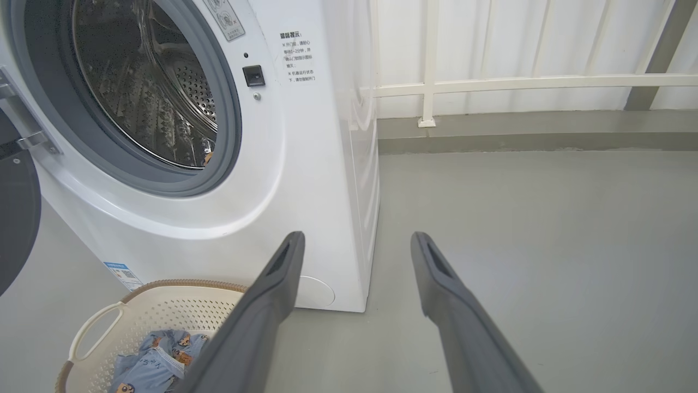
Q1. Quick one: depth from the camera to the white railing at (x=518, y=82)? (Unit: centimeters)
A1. approx. 96.0 cm

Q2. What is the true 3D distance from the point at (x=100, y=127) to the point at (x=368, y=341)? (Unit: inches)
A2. approx. 23.4 in

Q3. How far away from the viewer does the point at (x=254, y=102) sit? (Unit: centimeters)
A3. approx. 31.5 cm

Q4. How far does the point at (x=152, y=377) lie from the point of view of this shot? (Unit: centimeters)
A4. approx. 40.7 cm

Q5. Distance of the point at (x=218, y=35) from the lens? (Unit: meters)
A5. approx. 0.279 m

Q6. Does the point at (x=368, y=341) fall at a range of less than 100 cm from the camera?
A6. yes

